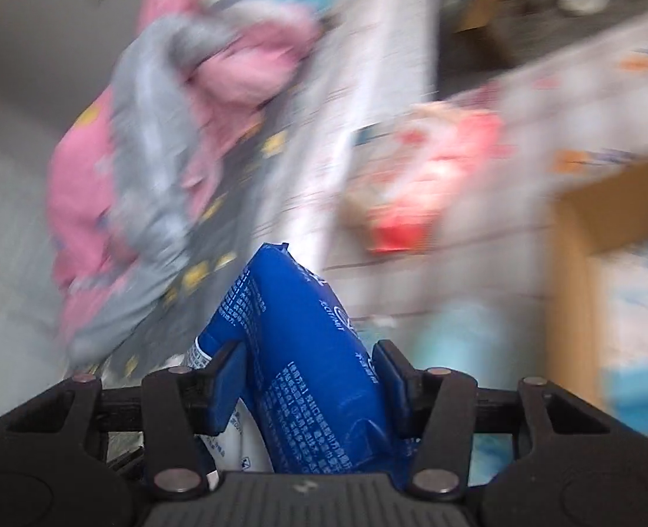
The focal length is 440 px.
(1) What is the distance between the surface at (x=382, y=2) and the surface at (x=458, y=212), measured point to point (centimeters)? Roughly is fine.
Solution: The distance is about 70 cm.
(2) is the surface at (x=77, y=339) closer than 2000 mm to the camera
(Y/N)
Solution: Y.
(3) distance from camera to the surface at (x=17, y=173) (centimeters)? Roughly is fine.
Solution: I'd say 254 cm.
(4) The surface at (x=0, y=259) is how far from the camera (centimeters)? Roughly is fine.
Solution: Estimated at 233 cm.
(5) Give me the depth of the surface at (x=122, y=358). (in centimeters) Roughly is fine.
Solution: 106 cm or so.
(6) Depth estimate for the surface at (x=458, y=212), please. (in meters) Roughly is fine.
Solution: It's roughly 0.46 m from the lens.
